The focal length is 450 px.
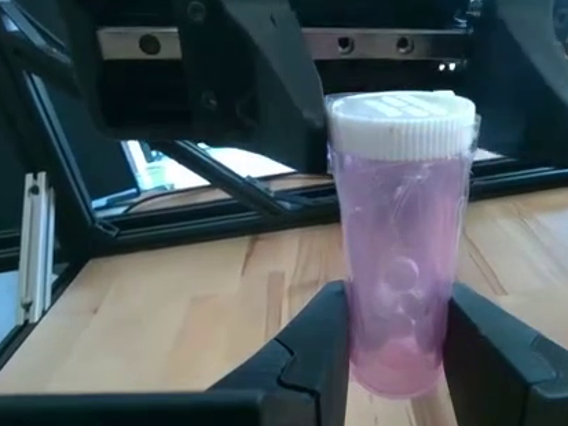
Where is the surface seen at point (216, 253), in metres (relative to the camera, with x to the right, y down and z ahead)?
(-0.070, 0.044, 0.495)

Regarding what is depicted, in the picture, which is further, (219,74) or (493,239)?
(493,239)

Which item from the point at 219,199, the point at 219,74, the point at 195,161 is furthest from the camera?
the point at 219,199

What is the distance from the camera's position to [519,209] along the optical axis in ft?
1.47

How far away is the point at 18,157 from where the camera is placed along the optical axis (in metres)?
0.49

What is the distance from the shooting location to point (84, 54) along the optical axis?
0.481 ft

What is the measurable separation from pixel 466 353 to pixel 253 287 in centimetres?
35.5

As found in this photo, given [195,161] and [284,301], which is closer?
[284,301]

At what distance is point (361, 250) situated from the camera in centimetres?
8.5

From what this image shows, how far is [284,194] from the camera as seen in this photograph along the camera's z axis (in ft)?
1.71

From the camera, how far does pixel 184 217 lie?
563 millimetres

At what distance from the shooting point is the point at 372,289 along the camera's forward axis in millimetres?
87

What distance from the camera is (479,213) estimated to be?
460mm

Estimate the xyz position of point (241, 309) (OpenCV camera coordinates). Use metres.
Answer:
(-0.035, 0.085, 0.396)

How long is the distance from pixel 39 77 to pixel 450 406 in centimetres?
45.2

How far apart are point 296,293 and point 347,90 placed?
0.28 metres

